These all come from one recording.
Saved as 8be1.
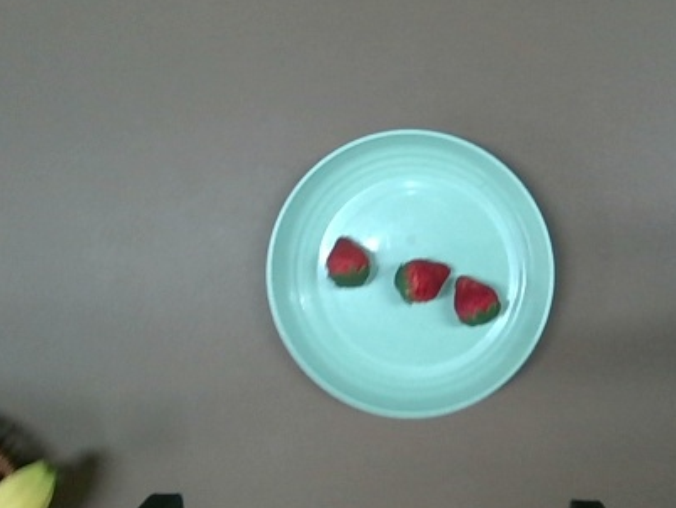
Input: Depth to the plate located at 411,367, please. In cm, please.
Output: 46.8 cm
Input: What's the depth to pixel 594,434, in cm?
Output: 44.9 cm
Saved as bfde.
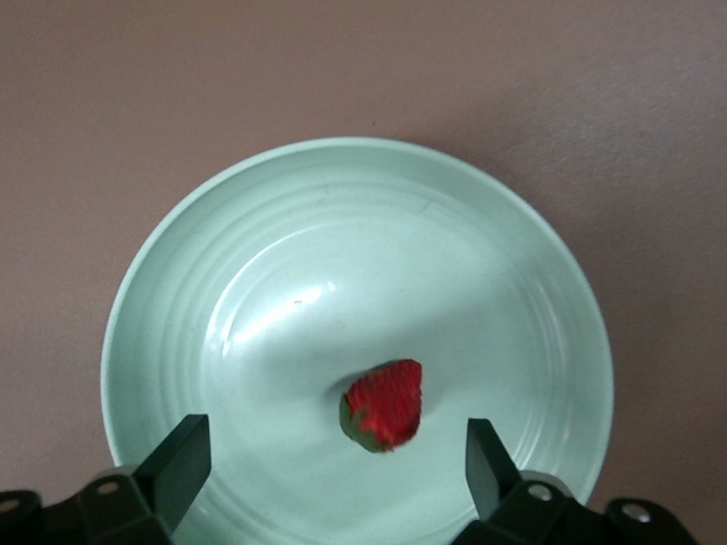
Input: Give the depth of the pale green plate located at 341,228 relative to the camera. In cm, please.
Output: 18.5 cm
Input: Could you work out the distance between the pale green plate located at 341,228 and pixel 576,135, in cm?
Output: 10.6 cm
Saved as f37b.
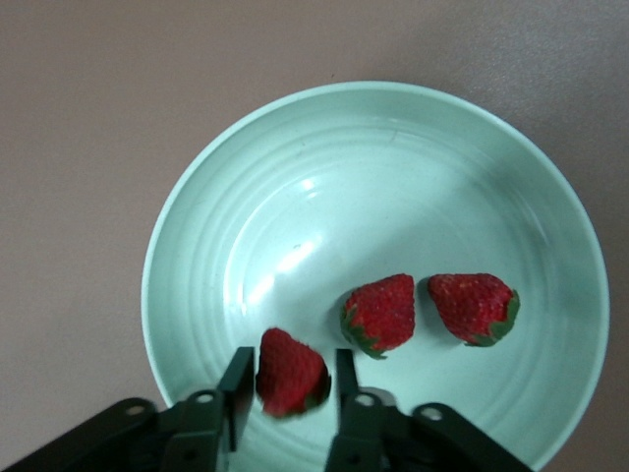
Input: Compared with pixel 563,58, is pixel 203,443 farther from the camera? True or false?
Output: False
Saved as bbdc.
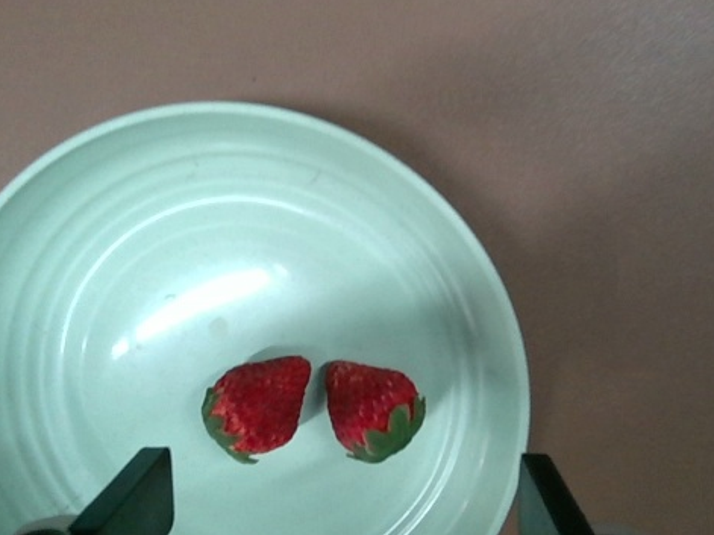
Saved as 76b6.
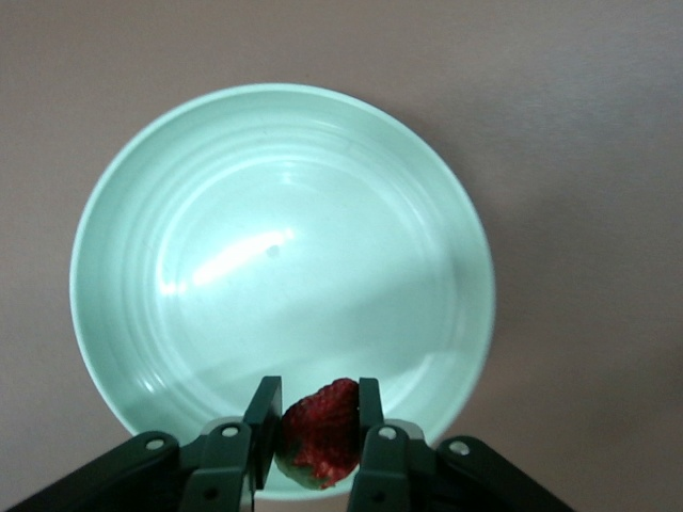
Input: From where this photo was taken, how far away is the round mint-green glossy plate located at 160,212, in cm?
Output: 20.6 cm
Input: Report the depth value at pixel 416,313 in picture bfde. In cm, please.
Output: 18.7 cm
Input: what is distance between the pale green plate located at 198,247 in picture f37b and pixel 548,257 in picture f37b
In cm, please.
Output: 15.9 cm
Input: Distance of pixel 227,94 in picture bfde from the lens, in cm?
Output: 18.7 cm
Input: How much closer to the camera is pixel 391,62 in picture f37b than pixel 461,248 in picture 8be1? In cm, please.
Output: 28.5 cm
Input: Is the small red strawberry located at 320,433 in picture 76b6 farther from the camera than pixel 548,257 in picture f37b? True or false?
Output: False
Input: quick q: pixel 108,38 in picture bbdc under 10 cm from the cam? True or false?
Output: False
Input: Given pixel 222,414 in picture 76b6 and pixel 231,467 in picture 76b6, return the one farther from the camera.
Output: Pixel 222,414 in picture 76b6
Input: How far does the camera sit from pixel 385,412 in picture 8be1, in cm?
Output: 45.3 cm
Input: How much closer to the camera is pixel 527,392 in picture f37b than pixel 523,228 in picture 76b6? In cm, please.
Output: 4.0 cm
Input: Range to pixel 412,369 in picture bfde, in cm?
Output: 17.7 cm
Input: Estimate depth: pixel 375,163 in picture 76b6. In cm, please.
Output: 19.8 cm
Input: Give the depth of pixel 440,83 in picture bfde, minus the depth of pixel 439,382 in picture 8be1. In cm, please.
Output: -27.6 cm
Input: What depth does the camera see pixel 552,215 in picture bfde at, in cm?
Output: 18.6 cm
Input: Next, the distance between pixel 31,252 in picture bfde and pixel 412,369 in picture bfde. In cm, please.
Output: 17.8 cm
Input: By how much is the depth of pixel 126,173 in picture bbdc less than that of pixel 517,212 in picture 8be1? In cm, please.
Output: 24.1 cm
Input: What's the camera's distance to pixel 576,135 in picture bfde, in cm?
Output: 18.3 cm
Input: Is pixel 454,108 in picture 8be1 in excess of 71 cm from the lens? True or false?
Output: False
